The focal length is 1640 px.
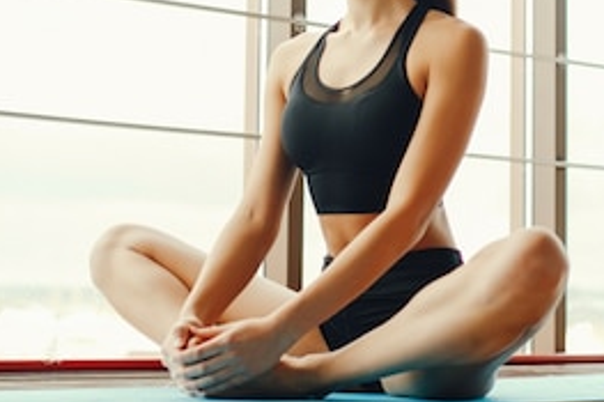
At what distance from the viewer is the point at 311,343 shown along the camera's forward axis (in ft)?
6.26

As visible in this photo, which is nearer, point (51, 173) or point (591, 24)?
point (51, 173)

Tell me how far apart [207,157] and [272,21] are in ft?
0.96

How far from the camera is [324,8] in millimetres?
3414

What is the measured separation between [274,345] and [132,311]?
1.00 feet

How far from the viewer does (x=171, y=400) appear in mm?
1732

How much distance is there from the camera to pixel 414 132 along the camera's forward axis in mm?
1815

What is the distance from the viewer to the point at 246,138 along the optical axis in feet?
10.3

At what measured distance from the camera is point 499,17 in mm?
3698

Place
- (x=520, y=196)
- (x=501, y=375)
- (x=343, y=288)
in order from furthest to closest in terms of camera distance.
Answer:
(x=520, y=196) → (x=501, y=375) → (x=343, y=288)

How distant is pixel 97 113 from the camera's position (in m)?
3.02

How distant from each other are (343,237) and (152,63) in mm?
1318

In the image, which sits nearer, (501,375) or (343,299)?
(343,299)

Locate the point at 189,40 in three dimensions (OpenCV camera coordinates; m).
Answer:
(-0.22, -0.31, 3.17)

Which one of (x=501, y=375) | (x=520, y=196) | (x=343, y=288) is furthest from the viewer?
(x=520, y=196)

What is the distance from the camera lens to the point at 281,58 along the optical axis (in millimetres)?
2000

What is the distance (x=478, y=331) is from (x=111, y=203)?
1.49 m

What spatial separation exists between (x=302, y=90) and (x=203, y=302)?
28 cm

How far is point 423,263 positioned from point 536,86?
6.21ft

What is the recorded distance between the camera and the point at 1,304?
293 cm

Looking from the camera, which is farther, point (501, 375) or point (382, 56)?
point (501, 375)

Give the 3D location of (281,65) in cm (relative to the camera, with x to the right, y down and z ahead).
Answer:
(-3, -17, 199)

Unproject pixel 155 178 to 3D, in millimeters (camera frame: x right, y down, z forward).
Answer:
(-280, -44, 3126)
